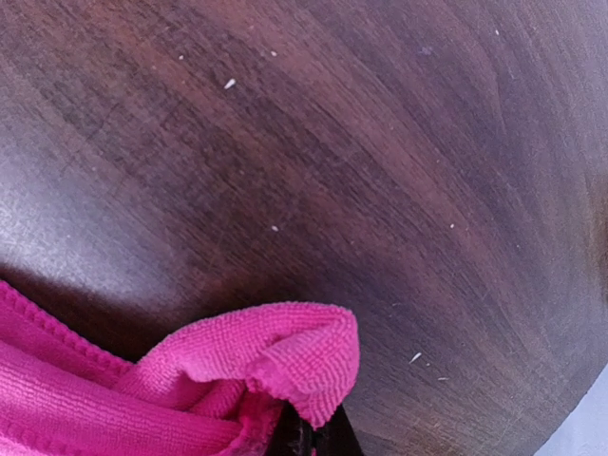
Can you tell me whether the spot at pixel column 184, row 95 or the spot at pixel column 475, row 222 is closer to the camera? the spot at pixel column 184, row 95
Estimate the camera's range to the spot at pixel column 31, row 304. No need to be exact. 0.07 m
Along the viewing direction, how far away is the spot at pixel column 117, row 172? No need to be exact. 0.07 m
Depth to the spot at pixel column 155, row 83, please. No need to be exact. 0.07 m
